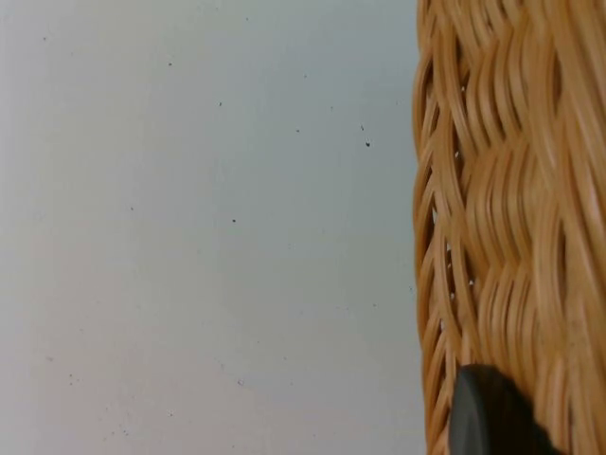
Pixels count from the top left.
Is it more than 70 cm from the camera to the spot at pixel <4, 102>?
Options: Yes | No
No
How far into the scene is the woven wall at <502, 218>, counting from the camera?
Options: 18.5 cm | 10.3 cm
10.3 cm
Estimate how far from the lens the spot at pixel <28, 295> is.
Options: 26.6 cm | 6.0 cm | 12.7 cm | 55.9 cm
26.6 cm
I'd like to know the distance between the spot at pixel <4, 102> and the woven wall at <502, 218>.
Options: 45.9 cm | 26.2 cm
26.2 cm
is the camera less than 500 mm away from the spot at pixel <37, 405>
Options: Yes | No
Yes
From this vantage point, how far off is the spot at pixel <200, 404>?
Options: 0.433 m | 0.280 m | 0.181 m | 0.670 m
0.280 m
